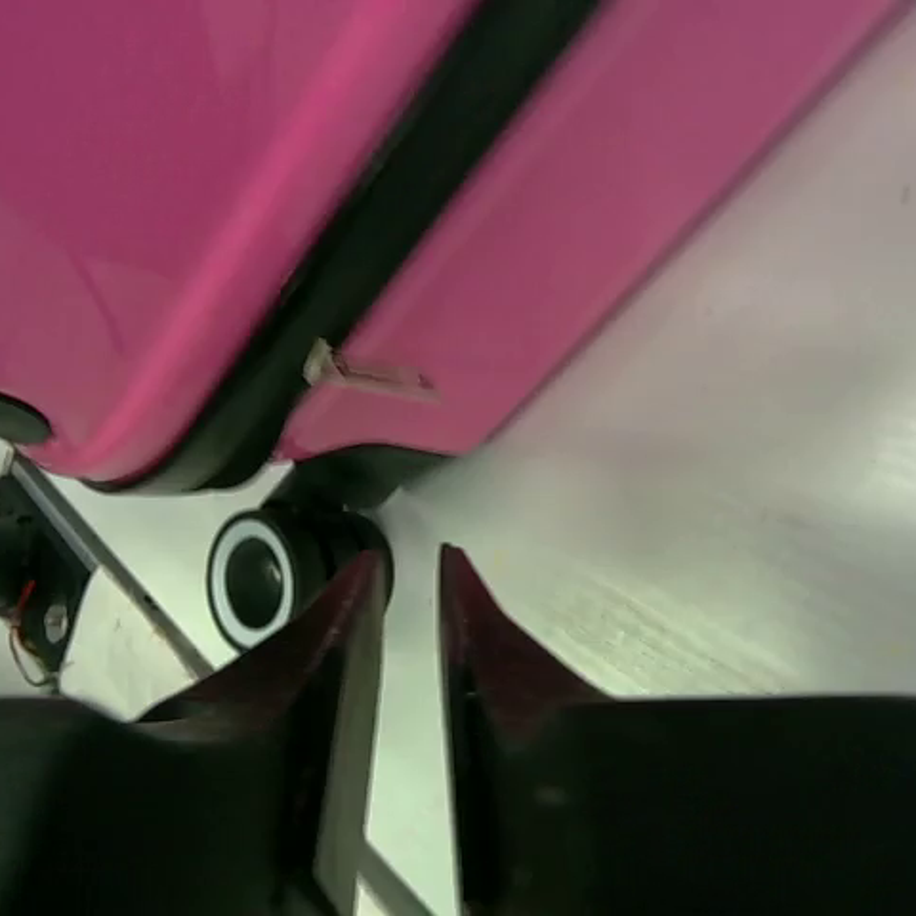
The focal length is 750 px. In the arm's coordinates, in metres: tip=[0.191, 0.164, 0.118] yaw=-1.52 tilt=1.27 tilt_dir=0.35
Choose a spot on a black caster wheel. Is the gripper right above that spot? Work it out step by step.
Black caster wheel: at (273, 554)
Where the gripper would land: (648, 593)
Gap right in the image ≈ -0.119 m
Gap up in the image ≈ 0.020 m
Image right, in the arm's axes = (cos(yaw), sin(yaw)) = (cos(-1.52), sin(-1.52)) = (0.051, -0.999)
Image up, in the arm's axes = (-sin(yaw), cos(yaw)) = (0.999, 0.051)
Move = gap right * image right + gap up * image up = -0.119 * (0.051, -0.999) + 0.020 * (0.999, 0.051) = (0.014, 0.120) m
New position = tip + move = (0.191, 0.164) + (0.014, 0.120) = (0.205, 0.284) m
Length of the move = sqrt(0.014^2 + 0.120^2) = 0.121 m
Lined up (within 0.02 m)? 0.121 >= 0.02, so no
